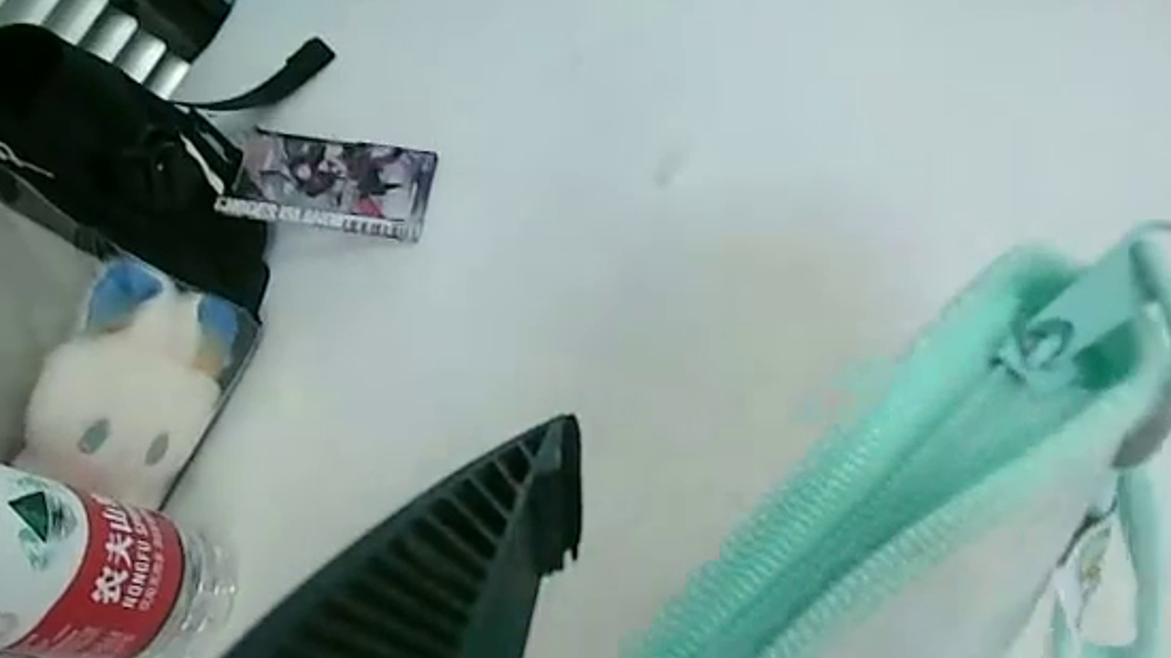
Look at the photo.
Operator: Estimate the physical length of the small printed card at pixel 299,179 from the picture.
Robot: 89 millimetres
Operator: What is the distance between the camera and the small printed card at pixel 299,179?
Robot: 464 millimetres
